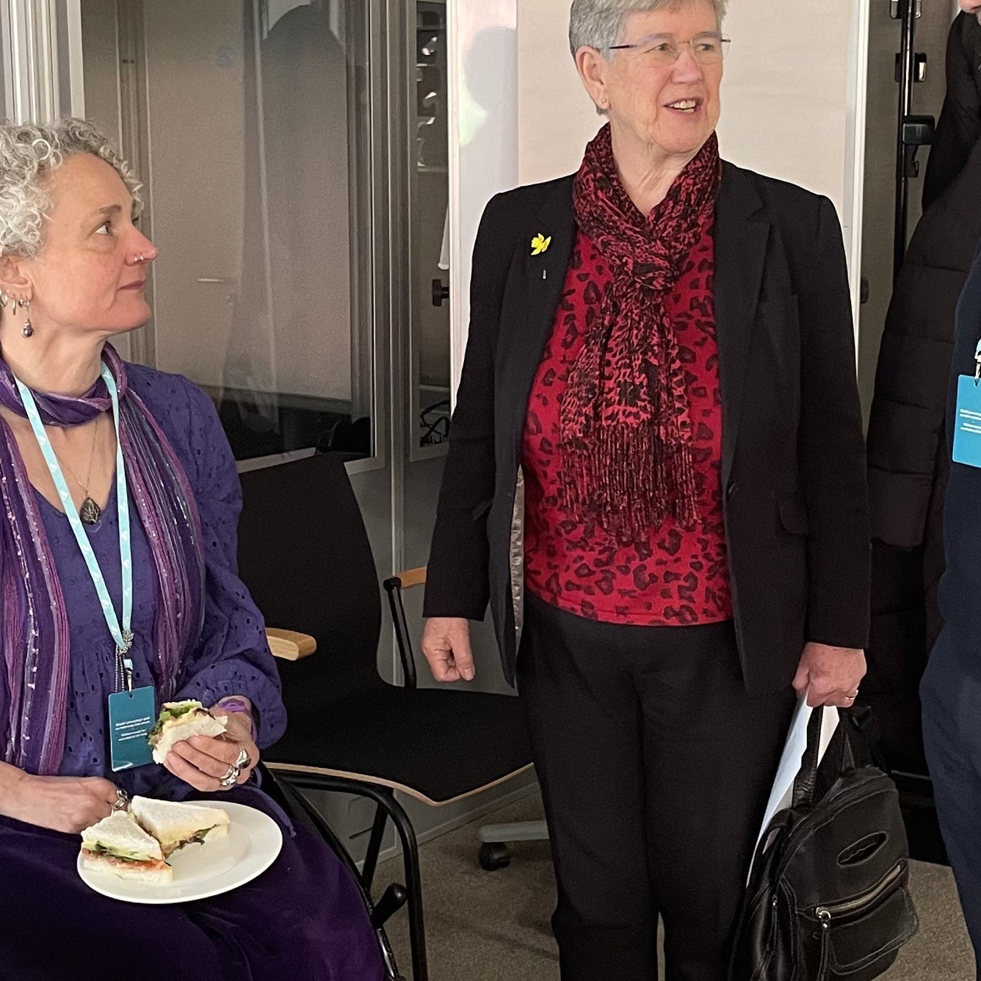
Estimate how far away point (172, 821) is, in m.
1.846
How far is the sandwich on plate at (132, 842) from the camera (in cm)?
178.2
